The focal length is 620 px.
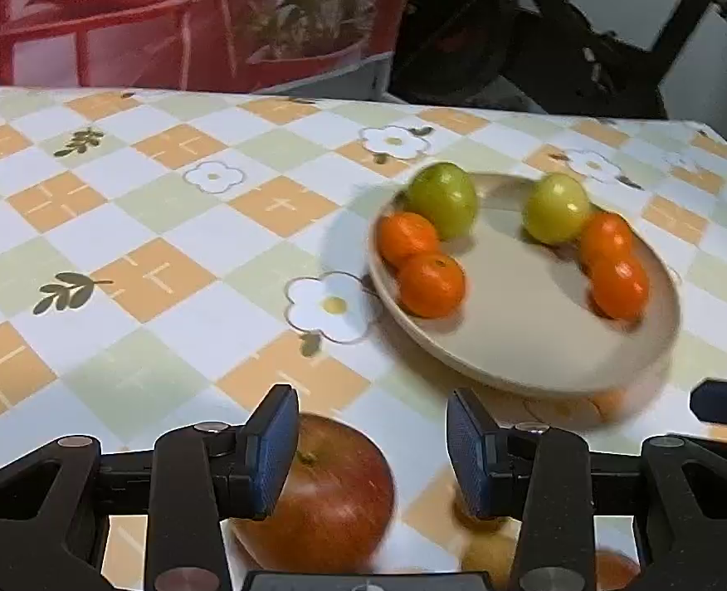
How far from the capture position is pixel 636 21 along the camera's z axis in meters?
1.320

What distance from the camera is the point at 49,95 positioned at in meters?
0.495

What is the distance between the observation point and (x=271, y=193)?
0.420m

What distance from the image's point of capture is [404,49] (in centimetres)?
147.7

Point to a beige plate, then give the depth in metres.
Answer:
[528, 300], 0.368 metres

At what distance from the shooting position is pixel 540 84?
1.334 m

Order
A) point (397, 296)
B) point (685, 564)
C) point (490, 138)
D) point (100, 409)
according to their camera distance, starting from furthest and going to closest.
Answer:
point (490, 138) > point (397, 296) > point (100, 409) > point (685, 564)

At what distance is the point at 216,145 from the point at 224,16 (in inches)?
25.60

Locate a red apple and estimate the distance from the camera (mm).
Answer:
(333, 503), 202 mm

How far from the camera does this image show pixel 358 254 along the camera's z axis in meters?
0.385

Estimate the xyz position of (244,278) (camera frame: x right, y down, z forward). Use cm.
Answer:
(-6.9, -0.9, 35.5)

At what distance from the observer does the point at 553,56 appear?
49.67 inches

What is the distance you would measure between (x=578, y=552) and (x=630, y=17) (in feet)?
5.185

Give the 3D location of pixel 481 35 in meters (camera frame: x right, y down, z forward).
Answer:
(0.276, -0.604, 1.341)

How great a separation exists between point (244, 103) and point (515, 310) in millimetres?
308

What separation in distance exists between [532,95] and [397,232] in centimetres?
117.6

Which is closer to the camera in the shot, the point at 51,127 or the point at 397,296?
the point at 397,296

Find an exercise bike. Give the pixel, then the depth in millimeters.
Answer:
(582,29), 1010 millimeters

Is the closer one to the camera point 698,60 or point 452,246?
point 452,246

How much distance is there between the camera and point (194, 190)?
412mm
